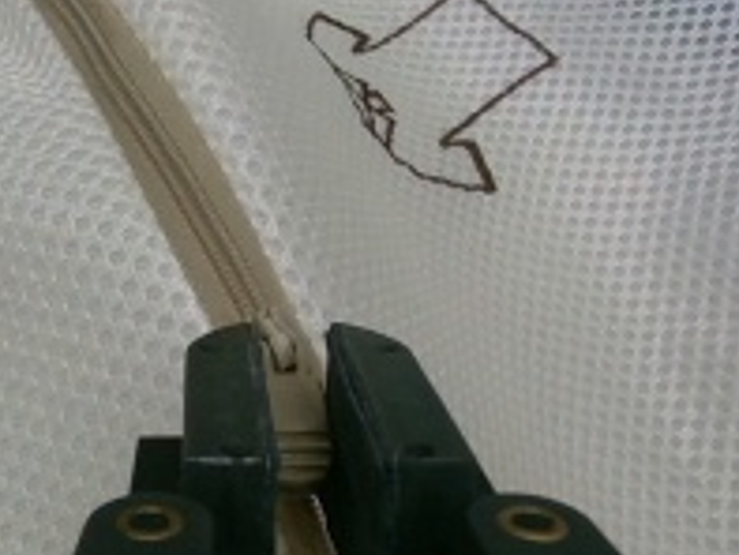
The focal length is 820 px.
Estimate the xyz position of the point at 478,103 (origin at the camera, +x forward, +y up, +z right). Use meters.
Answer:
(0.205, 0.041, 0.024)

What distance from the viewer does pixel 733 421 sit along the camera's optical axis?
0.17 metres

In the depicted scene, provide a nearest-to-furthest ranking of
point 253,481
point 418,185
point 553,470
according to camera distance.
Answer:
1. point 253,481
2. point 553,470
3. point 418,185

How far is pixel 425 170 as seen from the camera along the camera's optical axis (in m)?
0.19

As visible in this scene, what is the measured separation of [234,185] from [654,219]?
119 millimetres

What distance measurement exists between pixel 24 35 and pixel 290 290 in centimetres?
9.0

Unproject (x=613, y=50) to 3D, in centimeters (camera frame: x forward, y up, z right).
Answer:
(21.6, 5.4, 5.7)

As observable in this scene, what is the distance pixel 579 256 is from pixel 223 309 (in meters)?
0.11

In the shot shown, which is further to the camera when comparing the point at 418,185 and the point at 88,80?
the point at 418,185

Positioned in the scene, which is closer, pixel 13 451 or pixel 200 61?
pixel 13 451

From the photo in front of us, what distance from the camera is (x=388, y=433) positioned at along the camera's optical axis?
0.08 meters

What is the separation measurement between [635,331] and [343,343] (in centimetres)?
10.8

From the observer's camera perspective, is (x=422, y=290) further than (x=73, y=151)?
Yes

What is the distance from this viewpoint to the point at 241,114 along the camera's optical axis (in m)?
0.12

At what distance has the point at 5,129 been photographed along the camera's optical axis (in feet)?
0.41

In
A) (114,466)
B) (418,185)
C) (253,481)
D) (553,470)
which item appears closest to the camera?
(253,481)

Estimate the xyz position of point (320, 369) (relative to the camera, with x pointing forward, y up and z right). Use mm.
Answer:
(97, -11, -6)

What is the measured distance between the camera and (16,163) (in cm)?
11.4

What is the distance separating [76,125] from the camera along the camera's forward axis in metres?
0.12

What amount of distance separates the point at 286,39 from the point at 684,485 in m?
0.13

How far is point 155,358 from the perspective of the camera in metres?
0.10

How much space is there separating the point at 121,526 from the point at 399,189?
0.13 metres

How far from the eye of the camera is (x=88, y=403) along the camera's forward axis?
9.7 cm
